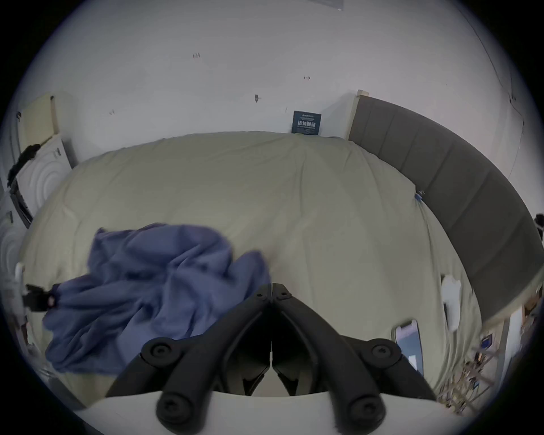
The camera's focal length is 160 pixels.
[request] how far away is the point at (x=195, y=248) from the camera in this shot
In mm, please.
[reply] 206 millimeters
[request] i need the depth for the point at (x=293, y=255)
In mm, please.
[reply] 273 millimeters
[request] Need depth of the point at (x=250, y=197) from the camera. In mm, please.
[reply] 369 millimeters
